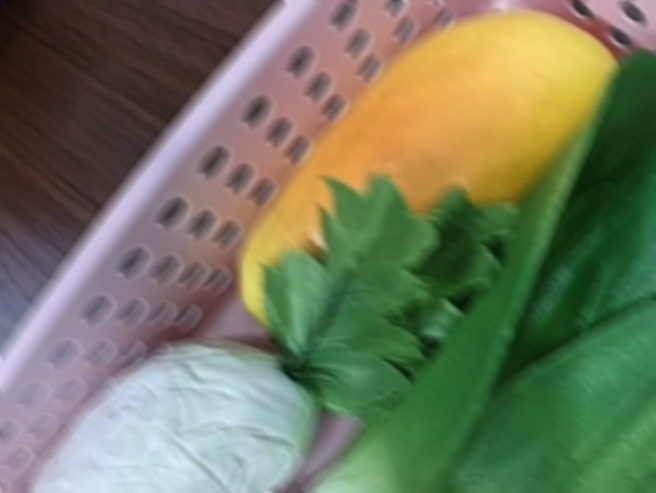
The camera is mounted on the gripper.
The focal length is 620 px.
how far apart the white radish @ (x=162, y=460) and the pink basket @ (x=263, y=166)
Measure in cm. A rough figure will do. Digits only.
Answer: 8
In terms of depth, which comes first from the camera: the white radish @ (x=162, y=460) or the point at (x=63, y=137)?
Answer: white radish @ (x=162, y=460)
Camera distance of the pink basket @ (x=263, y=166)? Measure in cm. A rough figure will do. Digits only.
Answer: 16
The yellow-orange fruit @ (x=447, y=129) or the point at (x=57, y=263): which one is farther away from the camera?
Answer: point at (x=57, y=263)
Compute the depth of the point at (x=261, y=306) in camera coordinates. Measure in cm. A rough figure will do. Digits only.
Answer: 16
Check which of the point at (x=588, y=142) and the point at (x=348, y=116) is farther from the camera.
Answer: point at (x=348, y=116)
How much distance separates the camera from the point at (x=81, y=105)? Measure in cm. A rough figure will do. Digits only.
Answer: 23
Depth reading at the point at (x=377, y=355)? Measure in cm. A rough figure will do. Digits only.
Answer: 14
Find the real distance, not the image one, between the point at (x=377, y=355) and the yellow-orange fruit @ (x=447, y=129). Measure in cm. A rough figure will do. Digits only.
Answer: 5
